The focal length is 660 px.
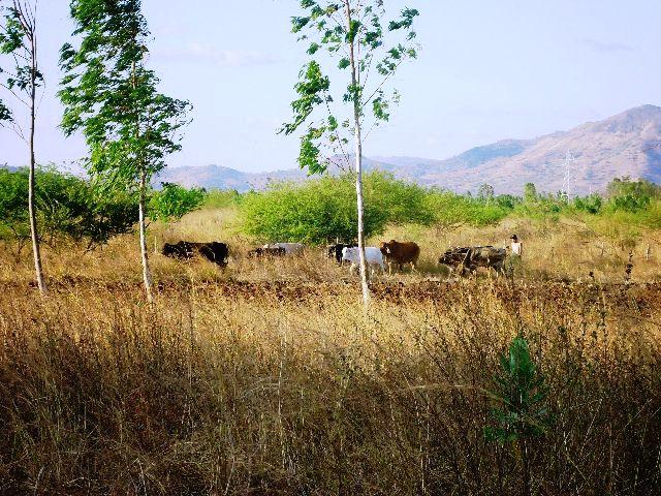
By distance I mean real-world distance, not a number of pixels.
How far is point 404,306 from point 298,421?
5.21 m

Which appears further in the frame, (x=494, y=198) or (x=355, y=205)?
(x=494, y=198)

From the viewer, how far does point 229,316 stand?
278 inches

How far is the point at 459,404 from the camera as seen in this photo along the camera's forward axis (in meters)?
3.40

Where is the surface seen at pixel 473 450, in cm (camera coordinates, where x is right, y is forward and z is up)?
(73, 335, -103)

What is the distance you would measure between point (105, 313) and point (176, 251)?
10.5 meters

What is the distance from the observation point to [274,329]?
6.17 metres

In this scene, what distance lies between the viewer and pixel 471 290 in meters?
8.89

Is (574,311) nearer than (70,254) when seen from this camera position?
Yes

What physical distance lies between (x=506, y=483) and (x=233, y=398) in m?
2.12

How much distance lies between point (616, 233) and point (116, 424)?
71.9 feet

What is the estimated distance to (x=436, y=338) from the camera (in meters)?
5.28

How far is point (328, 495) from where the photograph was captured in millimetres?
3469

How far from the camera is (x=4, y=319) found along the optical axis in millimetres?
6281

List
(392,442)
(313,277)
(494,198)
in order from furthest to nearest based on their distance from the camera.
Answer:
(494,198), (313,277), (392,442)

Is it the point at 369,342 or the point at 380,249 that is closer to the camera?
the point at 369,342

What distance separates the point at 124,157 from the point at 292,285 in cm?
416

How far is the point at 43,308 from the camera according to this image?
20.8ft

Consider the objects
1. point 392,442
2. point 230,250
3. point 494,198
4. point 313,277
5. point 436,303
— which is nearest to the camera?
point 392,442

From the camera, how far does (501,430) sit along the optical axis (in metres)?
2.92

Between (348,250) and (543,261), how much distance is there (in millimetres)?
5864

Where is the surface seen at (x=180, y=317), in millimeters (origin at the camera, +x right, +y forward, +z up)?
(-1372, 5996, -636)

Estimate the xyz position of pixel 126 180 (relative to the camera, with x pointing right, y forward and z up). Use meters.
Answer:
(-3.55, 11.43, 1.18)
